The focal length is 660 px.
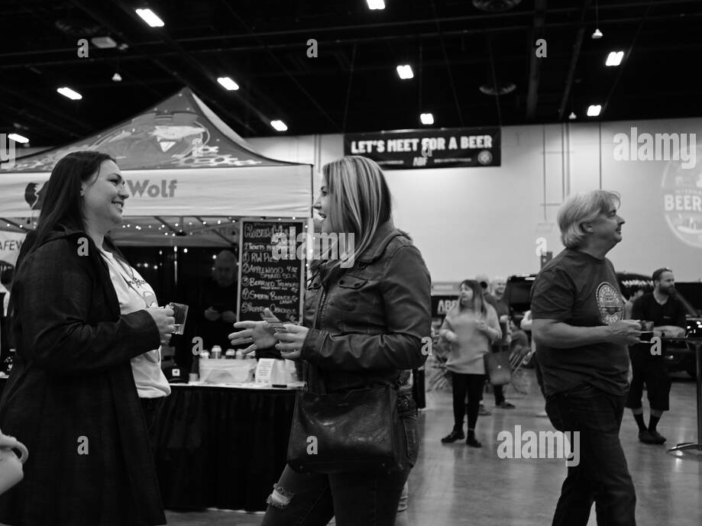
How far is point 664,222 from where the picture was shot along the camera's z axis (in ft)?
50.0

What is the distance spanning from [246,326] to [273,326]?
9 cm

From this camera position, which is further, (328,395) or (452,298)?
(452,298)

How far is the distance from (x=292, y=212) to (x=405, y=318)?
8.83 ft

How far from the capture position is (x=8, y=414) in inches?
63.3

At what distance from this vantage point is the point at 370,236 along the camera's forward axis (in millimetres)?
1961

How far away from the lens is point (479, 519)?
14.0 feet

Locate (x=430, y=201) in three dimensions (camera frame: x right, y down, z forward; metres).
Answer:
(1.94, -1.51, 16.41)

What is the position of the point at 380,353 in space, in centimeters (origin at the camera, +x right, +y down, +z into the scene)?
(8, 24, 177)

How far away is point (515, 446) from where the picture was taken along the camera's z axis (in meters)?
6.65

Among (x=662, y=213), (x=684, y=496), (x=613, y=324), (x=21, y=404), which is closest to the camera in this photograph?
(x=21, y=404)

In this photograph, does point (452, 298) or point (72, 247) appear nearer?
point (72, 247)

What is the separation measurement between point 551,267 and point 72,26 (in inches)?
377

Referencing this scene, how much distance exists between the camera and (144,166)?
4754mm

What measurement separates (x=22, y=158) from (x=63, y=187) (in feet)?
12.8

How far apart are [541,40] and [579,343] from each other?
848 centimetres

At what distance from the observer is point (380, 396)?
1801 millimetres

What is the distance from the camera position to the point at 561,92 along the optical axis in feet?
43.3

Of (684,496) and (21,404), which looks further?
(684,496)

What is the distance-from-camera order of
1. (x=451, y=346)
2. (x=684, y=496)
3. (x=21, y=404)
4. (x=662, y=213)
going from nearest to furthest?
1. (x=21, y=404)
2. (x=684, y=496)
3. (x=451, y=346)
4. (x=662, y=213)

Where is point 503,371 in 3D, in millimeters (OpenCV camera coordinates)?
(2015, 1439, 8817)

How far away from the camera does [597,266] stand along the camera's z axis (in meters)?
2.89

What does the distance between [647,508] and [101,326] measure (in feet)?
13.8
